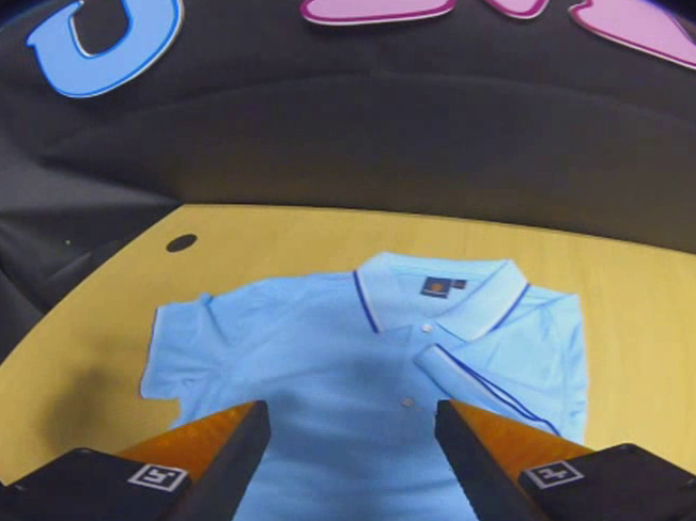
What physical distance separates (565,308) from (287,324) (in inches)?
11.46

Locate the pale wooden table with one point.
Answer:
[656, 351]

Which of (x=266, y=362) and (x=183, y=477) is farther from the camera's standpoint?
(x=266, y=362)

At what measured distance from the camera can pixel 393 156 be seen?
373 mm

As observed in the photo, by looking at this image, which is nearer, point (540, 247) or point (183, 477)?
point (183, 477)

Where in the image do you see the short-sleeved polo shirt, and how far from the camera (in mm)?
(346, 383), 247 mm

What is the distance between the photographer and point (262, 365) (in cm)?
27.1

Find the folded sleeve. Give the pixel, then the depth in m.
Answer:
(491, 383), 0.225 m

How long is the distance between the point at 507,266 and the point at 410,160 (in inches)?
7.13

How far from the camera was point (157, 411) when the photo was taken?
0.234 meters

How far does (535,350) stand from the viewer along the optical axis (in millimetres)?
247

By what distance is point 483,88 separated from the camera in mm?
249

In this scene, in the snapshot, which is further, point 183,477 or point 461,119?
point 461,119

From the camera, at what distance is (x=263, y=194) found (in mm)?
507

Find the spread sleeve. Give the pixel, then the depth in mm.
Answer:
[186,351], 294 mm

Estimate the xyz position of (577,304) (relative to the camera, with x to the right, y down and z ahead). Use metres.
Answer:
(0.248, 0.046, 0.277)

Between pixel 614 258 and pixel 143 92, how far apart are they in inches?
29.03

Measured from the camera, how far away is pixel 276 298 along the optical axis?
1.128 ft

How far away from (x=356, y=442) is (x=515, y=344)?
0.172 meters

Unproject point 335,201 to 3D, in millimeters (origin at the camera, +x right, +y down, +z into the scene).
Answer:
(-19, -101, 476)

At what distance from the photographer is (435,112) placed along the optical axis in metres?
0.300
